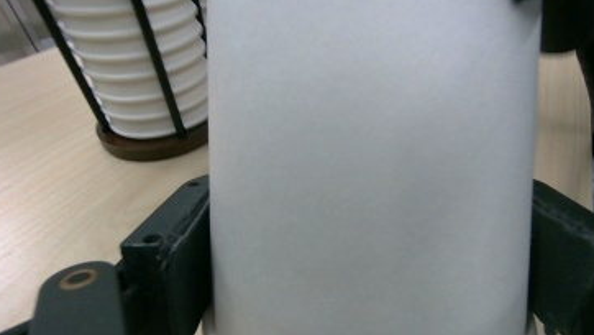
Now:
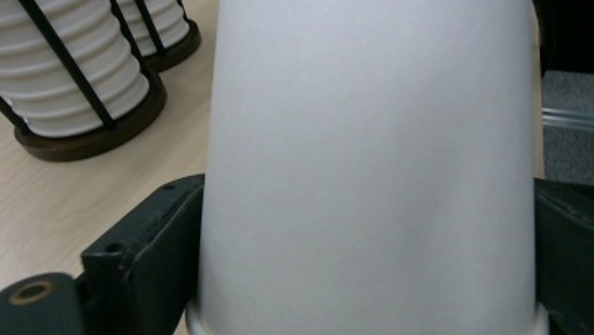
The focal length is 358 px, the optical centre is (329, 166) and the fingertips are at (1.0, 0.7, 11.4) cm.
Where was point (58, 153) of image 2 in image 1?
[131, 152]
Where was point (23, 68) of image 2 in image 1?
[122, 74]
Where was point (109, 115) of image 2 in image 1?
[182, 125]
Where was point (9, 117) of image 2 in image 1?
[96, 114]
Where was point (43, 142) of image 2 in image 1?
[120, 140]
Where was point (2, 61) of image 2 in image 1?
[106, 67]
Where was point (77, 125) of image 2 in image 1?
[154, 130]
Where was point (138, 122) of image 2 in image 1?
[205, 134]
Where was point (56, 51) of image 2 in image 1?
[154, 63]
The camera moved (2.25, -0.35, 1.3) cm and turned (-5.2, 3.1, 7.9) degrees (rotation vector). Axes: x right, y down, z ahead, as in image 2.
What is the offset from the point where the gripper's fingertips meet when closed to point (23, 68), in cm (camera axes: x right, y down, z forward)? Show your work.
Same point in image 1: (122, 74)
Lens distortion: small
With the camera's turn undone = (122, 74) rotated by (5.2, -3.1, -7.9) degrees = (76, 68)
Parallax in x = 76 - 23 = 53 px
Pixels from centre = 76 - 329 = -253 px
Depth = (focal length × move right - pixels from centre × move ahead) / parallax = (358 × 2.25 - (-253) × 1.3) / 53 = (805.5 - (-328.9)) / 53 = 1134.4 / 53 = 21.4 cm
Right of the camera ≈ -18.5 cm
Down from the camera ≈ -6.0 cm
Offset = (right, down, depth) - fingertips = (-18.5, -6.0, 21.4) - (1.0, 0.7, 11.4) = (-19.5, -6.7, 10.0) cm
Between the fingers? no
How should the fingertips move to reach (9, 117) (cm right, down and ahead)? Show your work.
Same point in image 1: (96, 114)
Lens distortion: small
With the camera's turn undone = (96, 114) rotated by (5.2, -3.1, -7.9) degrees = (56, 114)
Parallax in x = 56 - 9 = 47 px
Pixels from centre = 56 - 329 = -273 px
Depth = (focal length × move right - pixels from centre × move ahead) / parallax = (358 × 2.25 - (-273) × 1.3) / 47 = (805.5 - (-354.9)) / 47 = 1160.4 / 47 = 24.7 cm
Right of the camera ≈ -22.4 cm
Down from the camera ≈ -3.4 cm
Offset = (right, down, depth) - fingertips = (-22.4, -3.4, 24.7) - (1.0, 0.7, 11.4) = (-23.4, -4.1, 13.3) cm
Between the fingers? no
